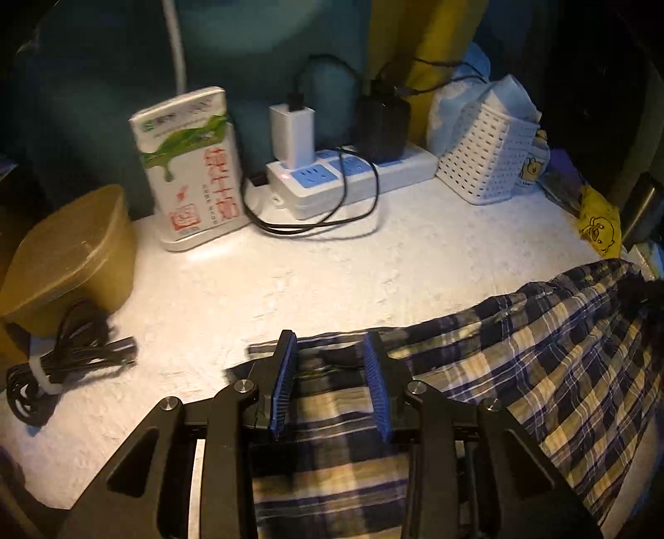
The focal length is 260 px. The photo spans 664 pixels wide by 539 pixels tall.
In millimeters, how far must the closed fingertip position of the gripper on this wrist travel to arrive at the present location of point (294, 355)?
26

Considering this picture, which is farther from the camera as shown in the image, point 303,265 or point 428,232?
point 428,232

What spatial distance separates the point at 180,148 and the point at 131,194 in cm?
11.0

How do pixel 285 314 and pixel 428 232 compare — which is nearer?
pixel 285 314

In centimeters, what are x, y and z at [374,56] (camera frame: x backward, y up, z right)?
(-17.2, 20.4, 4.2)

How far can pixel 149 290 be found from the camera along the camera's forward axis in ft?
0.526

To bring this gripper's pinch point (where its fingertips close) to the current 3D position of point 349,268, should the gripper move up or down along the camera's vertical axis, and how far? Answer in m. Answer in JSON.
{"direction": "up", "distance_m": 0.039}

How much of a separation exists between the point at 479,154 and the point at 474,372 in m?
0.213

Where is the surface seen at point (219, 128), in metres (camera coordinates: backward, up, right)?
(-0.137, 0.095, -0.073)

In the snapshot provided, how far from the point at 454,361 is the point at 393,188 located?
0.185 metres

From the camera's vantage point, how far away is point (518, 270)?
0.635 ft

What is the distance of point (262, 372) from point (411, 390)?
5.5 centimetres

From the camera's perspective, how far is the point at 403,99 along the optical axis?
21.8cm

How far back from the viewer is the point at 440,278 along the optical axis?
18.4 centimetres

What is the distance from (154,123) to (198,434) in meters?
0.168

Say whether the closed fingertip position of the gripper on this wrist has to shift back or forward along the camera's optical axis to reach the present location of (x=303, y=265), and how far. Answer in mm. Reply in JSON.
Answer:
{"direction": "forward", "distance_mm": 55}

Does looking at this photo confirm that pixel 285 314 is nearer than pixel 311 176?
Yes

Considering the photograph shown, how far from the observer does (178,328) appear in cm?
14.5

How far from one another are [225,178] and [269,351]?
12.5cm

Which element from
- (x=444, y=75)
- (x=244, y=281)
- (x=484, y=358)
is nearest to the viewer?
(x=484, y=358)

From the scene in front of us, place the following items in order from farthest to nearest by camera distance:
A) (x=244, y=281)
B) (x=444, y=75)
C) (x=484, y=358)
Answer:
1. (x=444, y=75)
2. (x=244, y=281)
3. (x=484, y=358)

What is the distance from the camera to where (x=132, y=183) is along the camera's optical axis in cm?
17.8

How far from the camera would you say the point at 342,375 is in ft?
0.428

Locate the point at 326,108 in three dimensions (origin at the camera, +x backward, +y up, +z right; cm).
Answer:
(-20.0, 15.2, -0.4)

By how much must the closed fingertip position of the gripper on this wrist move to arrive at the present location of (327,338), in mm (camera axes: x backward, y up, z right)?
(-11, -2, -2)

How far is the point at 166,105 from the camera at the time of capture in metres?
0.108

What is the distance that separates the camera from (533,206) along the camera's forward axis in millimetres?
266
